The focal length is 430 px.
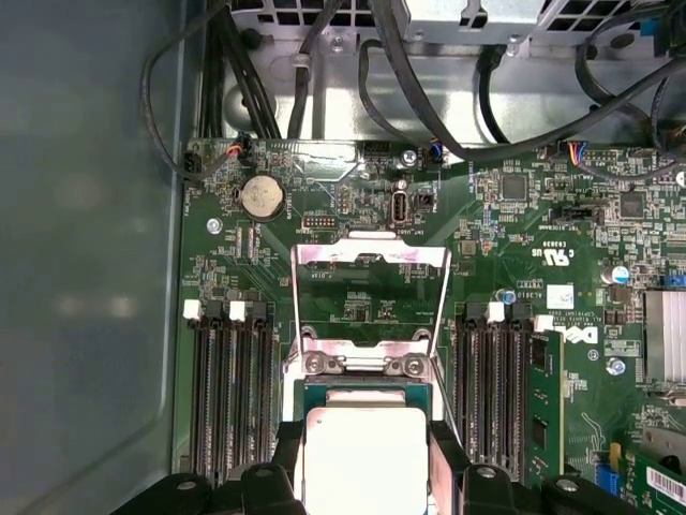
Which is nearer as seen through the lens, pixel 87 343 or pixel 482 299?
pixel 87 343

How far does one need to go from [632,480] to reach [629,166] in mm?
144

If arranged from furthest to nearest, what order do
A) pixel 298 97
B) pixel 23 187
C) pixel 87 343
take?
pixel 298 97
pixel 87 343
pixel 23 187

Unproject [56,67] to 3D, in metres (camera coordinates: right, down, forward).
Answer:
(-0.082, -0.056, 0.122)

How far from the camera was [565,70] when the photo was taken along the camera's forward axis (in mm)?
226

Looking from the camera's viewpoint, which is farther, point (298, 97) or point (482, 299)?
point (298, 97)

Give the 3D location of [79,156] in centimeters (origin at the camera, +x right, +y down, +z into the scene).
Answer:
(-8.3, -3.3, 13.3)

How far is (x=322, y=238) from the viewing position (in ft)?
0.679

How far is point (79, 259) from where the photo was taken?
134 mm

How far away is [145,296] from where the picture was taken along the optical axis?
17.9 cm

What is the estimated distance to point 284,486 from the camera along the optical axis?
0.097 meters

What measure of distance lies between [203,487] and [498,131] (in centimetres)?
19.9

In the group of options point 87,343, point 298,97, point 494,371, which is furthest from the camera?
point 298,97

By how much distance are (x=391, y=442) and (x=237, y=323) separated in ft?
0.293

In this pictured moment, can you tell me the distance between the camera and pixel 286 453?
12.1 centimetres

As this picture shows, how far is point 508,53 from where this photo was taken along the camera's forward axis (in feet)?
0.742

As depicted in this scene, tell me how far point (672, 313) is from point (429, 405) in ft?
0.418

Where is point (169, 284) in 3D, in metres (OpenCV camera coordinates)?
(-0.081, 0.011, 0.200)

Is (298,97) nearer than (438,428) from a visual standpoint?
No

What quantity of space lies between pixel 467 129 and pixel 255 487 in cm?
19.6

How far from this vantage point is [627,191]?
20.7 centimetres

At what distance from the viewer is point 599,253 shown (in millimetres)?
205

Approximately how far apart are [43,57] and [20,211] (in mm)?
44
